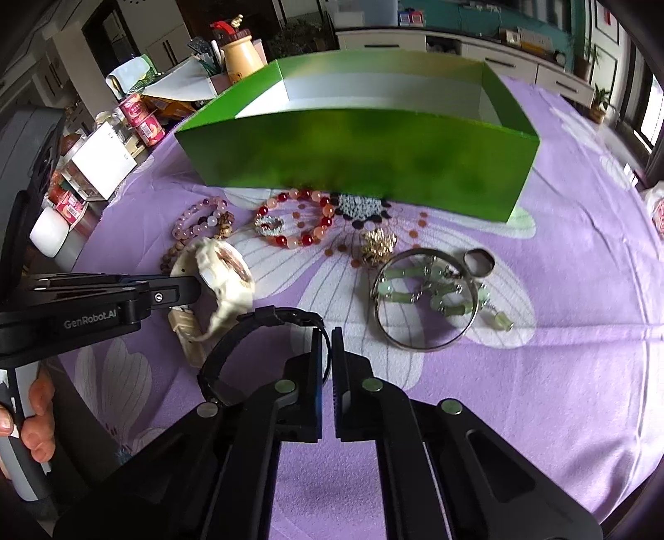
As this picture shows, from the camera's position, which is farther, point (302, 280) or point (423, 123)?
point (302, 280)

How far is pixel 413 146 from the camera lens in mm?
132

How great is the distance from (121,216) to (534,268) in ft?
1.487

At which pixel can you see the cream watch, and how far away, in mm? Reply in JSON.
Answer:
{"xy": [224, 266], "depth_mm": 133}

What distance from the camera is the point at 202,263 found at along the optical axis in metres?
0.130

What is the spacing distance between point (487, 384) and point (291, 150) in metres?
0.190

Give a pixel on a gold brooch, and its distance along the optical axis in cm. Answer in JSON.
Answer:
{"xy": [378, 243], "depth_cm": 15.0}

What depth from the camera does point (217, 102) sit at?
205mm

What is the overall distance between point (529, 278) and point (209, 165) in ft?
0.889

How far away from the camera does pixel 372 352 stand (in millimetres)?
129

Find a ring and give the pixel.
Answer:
[479,262]

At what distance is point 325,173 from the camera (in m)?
0.175

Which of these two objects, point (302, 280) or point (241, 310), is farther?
point (302, 280)

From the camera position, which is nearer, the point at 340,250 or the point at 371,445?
the point at 371,445

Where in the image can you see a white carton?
(104, 162)

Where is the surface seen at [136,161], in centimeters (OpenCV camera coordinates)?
(-39.3, -22.2, 37.8)

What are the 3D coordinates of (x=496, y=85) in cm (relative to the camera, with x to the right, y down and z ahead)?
(15.5, -17.0, 14.9)

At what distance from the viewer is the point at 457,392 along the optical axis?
0.108 m

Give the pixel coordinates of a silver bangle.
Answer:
[423, 345]

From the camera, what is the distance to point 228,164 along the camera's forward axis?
0.640 feet

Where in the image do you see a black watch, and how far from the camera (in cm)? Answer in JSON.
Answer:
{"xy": [255, 324], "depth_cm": 13.0}

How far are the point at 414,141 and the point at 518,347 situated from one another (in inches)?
5.22

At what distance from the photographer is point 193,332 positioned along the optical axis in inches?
5.58
